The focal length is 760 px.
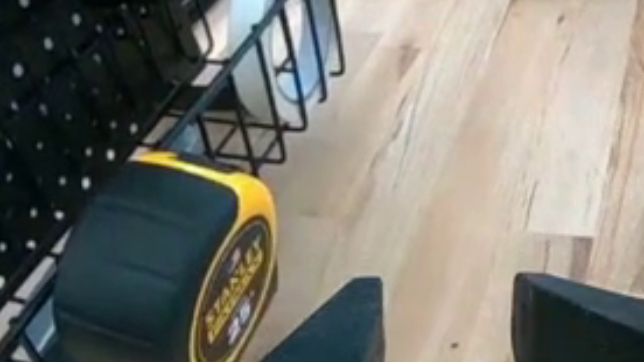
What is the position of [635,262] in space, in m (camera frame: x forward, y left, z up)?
(0.333, -0.143, -0.037)

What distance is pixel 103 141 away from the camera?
455mm

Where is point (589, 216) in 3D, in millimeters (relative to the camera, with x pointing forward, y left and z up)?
(362, -132, -17)

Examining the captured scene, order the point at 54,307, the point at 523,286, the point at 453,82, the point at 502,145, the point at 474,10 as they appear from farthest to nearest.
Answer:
the point at 474,10, the point at 453,82, the point at 502,145, the point at 54,307, the point at 523,286

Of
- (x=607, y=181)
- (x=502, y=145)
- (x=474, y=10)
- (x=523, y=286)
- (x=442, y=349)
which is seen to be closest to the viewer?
(x=523, y=286)

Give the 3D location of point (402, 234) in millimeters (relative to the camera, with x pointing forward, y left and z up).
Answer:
(389, -42, -28)

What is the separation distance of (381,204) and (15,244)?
0.191 m

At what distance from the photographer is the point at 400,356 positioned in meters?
0.331

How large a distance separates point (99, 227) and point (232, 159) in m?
0.221

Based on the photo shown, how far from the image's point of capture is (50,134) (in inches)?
16.53

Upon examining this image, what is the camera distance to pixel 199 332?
0.800ft

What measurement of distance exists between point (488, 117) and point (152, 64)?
8.34 inches

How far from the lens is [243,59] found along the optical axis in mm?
377

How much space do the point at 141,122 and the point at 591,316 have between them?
42.7 centimetres

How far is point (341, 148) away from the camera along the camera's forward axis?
1.516 ft

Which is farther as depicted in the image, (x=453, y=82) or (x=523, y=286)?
(x=453, y=82)

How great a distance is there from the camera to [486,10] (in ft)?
1.772

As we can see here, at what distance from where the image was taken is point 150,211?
0.244 m

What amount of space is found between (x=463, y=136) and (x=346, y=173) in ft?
0.234

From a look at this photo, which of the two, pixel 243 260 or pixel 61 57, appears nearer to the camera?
pixel 243 260

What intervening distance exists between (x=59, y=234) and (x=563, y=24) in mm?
342

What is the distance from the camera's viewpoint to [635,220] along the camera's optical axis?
351 millimetres

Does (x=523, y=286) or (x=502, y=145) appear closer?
(x=523, y=286)
